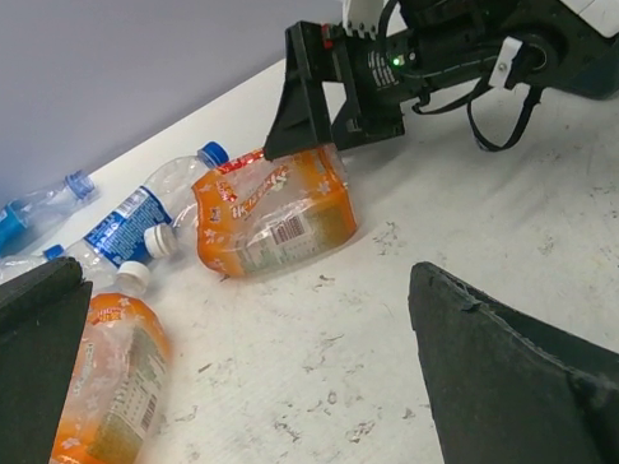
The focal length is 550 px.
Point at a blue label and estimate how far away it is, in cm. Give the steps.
Pixel: (113, 239)
Edges: (107, 258), (161, 204)
Size in pixels = sqrt((161 - 107)**2 + (258 - 204)**2) = 76 px
Real size ~ 7.4 cm
Distance = focal length * real size / size in pixels = 550 * 7.4 / 76 = 53.6 cm
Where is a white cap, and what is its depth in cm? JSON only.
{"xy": [159, 236], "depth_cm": 52.3}
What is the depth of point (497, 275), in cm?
42.9
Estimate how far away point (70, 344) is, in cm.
13.6
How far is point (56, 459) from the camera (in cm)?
36.0
